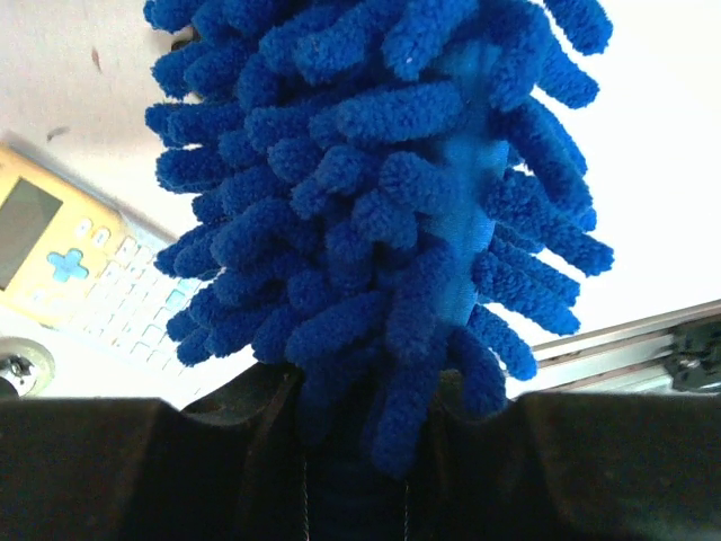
> Which sits further from the lens, point (x=227, y=117) or point (x=641, y=191)?
point (x=641, y=191)
> i need the depth for point (x=495, y=147)
I need it in inches.
3.1in
> distance camera point (x=540, y=229)
I need it in inches.
3.1in
> Now find how far point (x=540, y=229) is from point (x=441, y=237). I need it in inches.
0.7in
> farther from camera: point (x=153, y=55) than point (x=667, y=72)?
no
